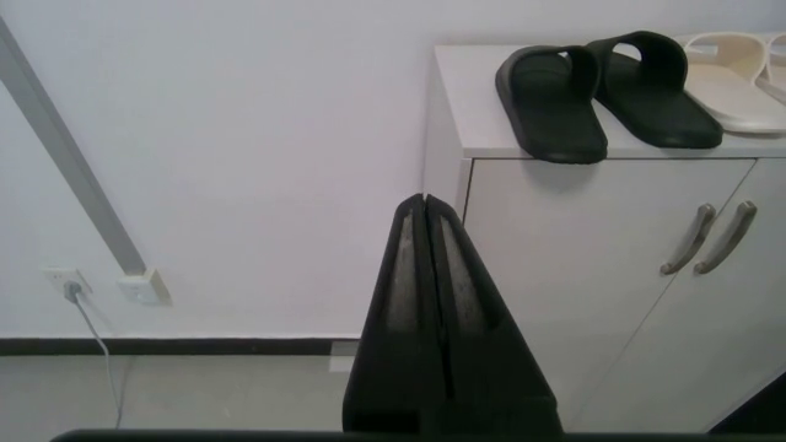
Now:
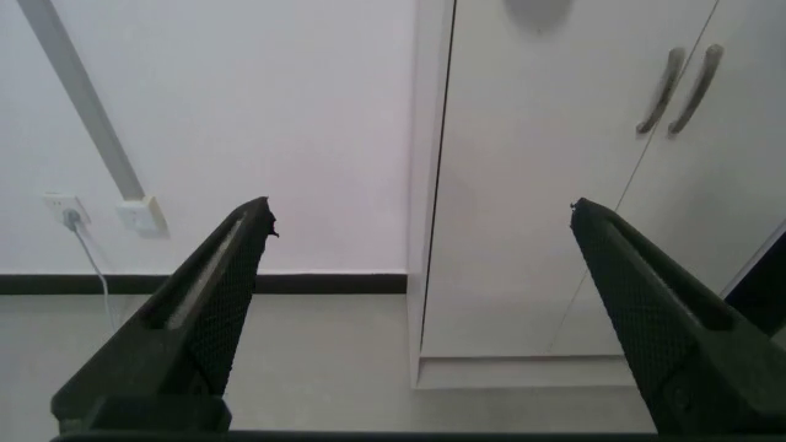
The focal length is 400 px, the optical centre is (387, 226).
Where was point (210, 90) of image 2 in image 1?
[212, 177]
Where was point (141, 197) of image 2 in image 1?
[143, 271]
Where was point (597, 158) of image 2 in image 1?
[617, 293]
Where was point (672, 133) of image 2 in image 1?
[699, 273]
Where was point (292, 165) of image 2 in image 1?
[297, 243]
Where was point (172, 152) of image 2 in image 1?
[173, 232]
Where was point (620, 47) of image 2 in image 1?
[648, 203]
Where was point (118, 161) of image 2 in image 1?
[118, 241]
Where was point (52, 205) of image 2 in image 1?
[52, 278]
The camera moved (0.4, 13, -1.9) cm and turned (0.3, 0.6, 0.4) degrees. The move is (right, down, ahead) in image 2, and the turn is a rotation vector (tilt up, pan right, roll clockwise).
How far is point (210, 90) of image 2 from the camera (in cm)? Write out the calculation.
Match in image 1: (212, 177)
Lens distortion: small
With the camera's turn undone = (212, 177) rotated by (-0.3, -0.6, -0.4) degrees = (207, 180)
Disparity in y = 180 - 90 = 90 px
Pixels from centre = 180 - 226 = -46 px
Depth = (focal length * move down - pixels from centre * move ahead) / disparity = (400 * 13 - (-46) * (-1.9)) / 90 = (5200 - 87.4) / 90 = 5112.6 / 90 = 56.8 cm
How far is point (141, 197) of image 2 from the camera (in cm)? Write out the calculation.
Match in image 1: (143, 271)
Lens distortion: small
With the camera's turn undone = (143, 271) rotated by (-0.3, -0.6, -0.4) degrees = (137, 275)
Disparity in y = 275 - 197 = 78 px
Pixels from centre = 275 - 226 = 49 px
Depth = (focal length * move down - pixels from centre * move ahead) / disparity = (400 * 13 - 49 * (-1.9)) / 78 = (5200 - (-93.1)) / 78 = 5293.1 / 78 = 67.9 cm
